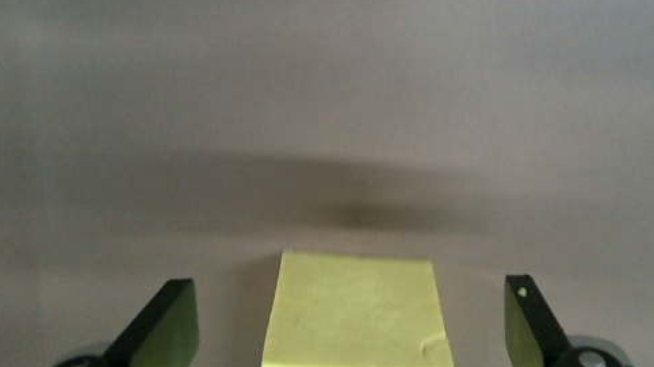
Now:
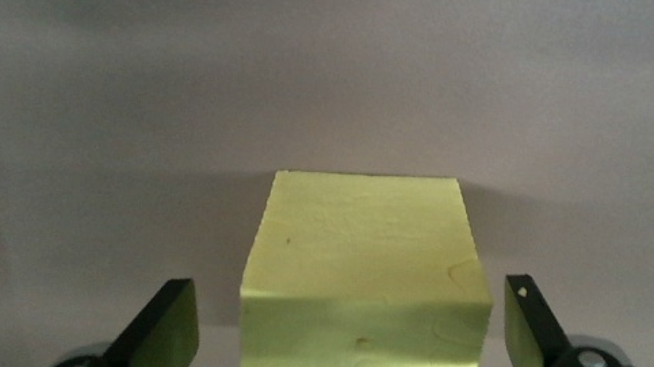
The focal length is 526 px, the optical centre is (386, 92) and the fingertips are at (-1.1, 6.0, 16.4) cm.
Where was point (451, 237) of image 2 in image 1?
[425, 319]
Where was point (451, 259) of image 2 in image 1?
[425, 339]
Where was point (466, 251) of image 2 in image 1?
[437, 331]
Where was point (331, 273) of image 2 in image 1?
[331, 350]
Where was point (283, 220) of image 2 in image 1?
[291, 300]
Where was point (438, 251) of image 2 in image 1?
[414, 331]
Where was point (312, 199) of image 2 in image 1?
[314, 281]
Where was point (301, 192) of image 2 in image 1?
[304, 274]
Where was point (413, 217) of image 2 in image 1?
[395, 298]
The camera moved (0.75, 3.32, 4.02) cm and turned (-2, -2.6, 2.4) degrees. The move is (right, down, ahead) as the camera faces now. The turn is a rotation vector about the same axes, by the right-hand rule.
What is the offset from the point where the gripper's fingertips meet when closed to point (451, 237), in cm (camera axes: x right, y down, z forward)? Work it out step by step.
Same point in image 1: (425, 319)
Lens distortion: small
With the camera's turn undone = (425, 319) rotated by (2, 2.6, -2.4) degrees = (457, 296)
Parallax in y = 296 - 237 = 59 px
Pixels from centre = 296 - 92 = 204 px
Depth = (focal length · move down - pixels from centre · move ahead) / parallax = (526 · 3.32 - 204 · 4.02) / 59 = (1746.32 - 820.08) / 59 = 926.24 / 59 = 15.7 cm
Right of the camera = (x - centre x) · depth / focal length = (451 - 386) · 15.7 / 526 = 1.9 cm
Down from the camera = (y - centre y) · depth / focal length = (237 - 92) · 15.7 / 526 = 4.3 cm
Offset = (right, down, depth) - fingertips = (1.9, 4.3, 15.7) - (-1.1, 6.0, 16.4) = (3.0, -1.7, -0.7) cm
Would the fingertips close on that exact spot? maybe
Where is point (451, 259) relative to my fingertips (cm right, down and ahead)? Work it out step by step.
Same point in image 1: (425, 339)
Lens distortion: small
With the camera's turn undone = (425, 339) rotated by (2, 2.6, -2.4) degrees = (458, 316)
Parallax in y = 316 - 259 = 57 px
Pixels from centre = 316 - 92 = 224 px
Depth = (focal length · move down - pixels from centre · move ahead) / parallax = (526 · 3.32 - 224 · 4.02) / 57 = (1746.32 - 900.48) / 57 = 845.84 / 57 = 14.8 cm
Right of the camera = (x - centre x) · depth / focal length = (451 - 386) · 14.8 / 526 = 1.8 cm
Down from the camera = (y - centre y) · depth / focal length = (259 - 92) · 14.8 / 526 = 4.7 cm
Offset = (right, down, depth) - fingertips = (1.8, 4.7, 14.8) - (-1.1, 6.0, 16.4) = (2.9, -1.3, -1.6) cm
Would the fingertips close on that exact spot? maybe
